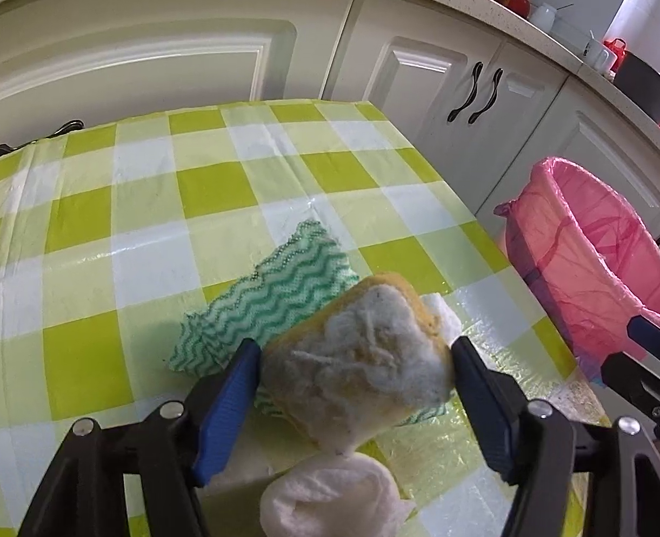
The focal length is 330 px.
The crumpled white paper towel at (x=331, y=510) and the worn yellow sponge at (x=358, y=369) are six centimetres apart.
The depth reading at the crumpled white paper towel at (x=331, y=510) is ten centimetres.
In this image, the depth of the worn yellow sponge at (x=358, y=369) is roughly eleven centimetres.
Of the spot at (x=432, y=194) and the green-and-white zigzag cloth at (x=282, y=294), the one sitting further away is the spot at (x=432, y=194).
